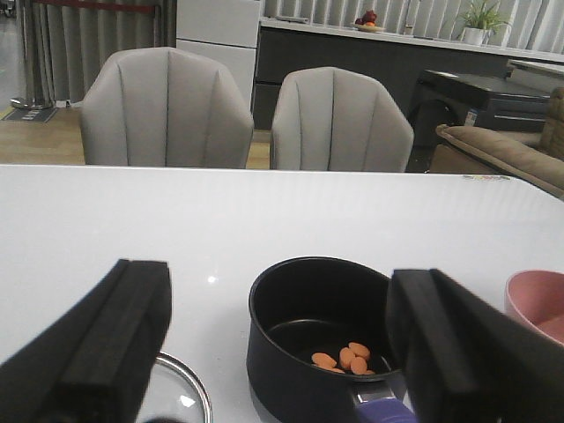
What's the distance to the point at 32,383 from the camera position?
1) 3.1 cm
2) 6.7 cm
2
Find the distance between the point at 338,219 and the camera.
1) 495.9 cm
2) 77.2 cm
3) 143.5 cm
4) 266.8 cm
2
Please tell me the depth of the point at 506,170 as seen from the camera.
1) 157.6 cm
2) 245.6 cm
1
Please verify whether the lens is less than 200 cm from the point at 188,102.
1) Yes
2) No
1
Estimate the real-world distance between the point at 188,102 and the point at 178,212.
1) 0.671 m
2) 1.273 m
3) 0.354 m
1
